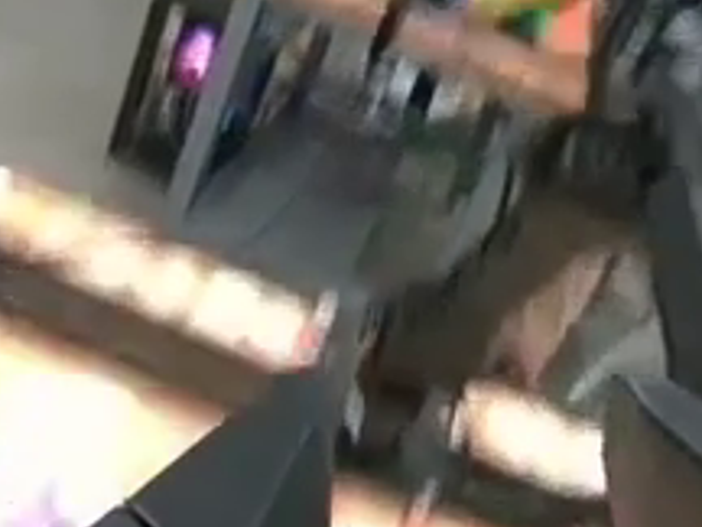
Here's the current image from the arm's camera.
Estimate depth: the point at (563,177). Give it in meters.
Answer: 0.507 m
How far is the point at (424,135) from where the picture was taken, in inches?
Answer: 127.4 in
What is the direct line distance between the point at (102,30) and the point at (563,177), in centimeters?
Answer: 307.2 cm
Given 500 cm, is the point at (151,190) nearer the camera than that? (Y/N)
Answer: Y
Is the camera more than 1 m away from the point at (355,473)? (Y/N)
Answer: N
